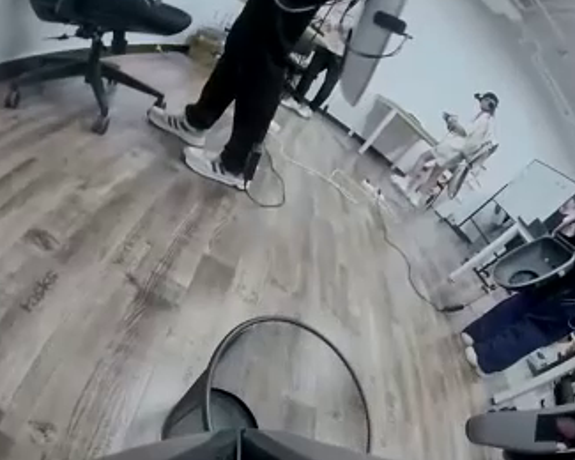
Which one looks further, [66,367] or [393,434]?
[393,434]

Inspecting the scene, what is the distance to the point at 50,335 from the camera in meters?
0.326

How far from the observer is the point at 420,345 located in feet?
3.543

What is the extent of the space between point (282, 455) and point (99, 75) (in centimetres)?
130.3

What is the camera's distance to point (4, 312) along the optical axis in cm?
29.6

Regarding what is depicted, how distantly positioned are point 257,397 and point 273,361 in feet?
0.342

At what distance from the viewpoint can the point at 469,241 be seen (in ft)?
14.530

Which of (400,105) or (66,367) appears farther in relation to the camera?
(400,105)

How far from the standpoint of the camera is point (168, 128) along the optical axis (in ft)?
3.633

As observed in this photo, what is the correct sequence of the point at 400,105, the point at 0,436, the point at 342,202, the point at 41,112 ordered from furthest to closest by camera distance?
1. the point at 400,105
2. the point at 342,202
3. the point at 41,112
4. the point at 0,436

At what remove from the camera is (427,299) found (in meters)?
1.490

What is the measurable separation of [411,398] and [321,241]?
0.702m

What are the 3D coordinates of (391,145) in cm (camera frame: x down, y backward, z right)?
(-132.4, -421.0, 160.7)

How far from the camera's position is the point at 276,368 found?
56.8cm

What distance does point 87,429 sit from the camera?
260mm

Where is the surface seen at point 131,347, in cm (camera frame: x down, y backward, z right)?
(21.0, -40.5, -28.8)

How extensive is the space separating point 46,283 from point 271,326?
0.532 meters

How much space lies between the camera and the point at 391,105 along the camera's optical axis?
3369 mm

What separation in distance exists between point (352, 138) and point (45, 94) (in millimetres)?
3882

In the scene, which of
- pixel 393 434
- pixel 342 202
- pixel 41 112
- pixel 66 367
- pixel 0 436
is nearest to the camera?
pixel 0 436

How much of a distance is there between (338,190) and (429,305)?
89.6 centimetres

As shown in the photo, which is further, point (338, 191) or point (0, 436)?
point (338, 191)

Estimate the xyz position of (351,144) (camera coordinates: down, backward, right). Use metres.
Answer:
(-1.144, -3.656, 0.846)
